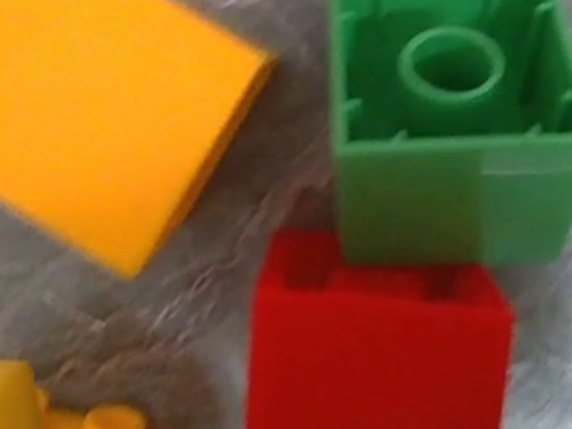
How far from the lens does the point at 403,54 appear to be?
102 millimetres

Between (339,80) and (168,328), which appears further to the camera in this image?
(168,328)

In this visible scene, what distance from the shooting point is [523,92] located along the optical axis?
0.371ft

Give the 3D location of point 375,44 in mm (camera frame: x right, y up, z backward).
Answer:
(13, 24, -110)

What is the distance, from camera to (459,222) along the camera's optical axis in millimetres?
105

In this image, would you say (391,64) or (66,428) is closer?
(391,64)

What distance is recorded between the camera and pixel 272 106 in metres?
0.123

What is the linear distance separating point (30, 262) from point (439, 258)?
0.066 metres

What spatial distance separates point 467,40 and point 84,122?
0.051m

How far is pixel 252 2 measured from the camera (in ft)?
0.393

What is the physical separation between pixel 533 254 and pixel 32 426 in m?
0.071

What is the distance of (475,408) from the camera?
0.098 m

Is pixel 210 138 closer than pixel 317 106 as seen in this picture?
Yes

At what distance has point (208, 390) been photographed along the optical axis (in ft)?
0.439

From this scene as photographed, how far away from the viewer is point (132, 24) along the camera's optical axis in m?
0.091

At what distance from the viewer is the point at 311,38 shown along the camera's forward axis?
0.395 ft

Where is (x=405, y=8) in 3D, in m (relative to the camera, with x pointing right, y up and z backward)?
(0.017, 0.030, -0.110)

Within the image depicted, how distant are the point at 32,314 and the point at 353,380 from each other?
61 mm

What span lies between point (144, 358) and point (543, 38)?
0.080 meters

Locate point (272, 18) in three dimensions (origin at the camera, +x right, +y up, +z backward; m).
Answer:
(-0.002, 0.031, -0.120)

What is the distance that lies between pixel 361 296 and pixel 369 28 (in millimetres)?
38
